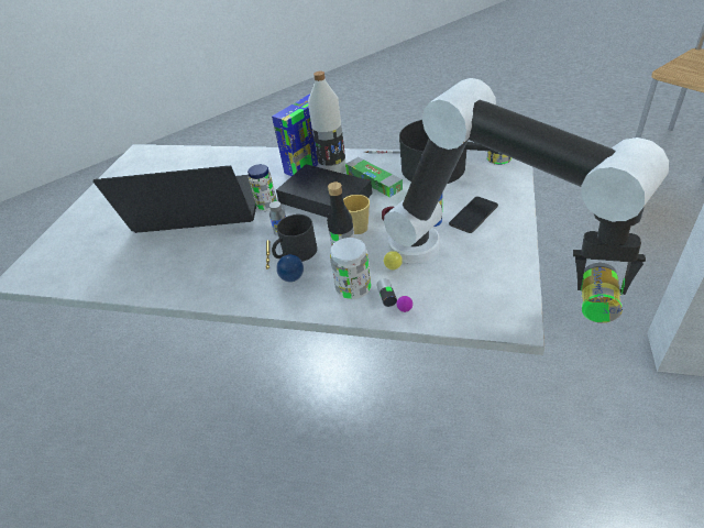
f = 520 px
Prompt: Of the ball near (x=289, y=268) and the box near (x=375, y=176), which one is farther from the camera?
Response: the box

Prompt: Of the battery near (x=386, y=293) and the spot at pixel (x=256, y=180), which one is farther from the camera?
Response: the spot at pixel (x=256, y=180)

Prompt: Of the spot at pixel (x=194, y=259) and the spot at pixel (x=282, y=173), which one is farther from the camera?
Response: the spot at pixel (x=282, y=173)

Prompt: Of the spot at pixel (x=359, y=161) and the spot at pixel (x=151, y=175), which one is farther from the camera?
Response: the spot at pixel (x=359, y=161)

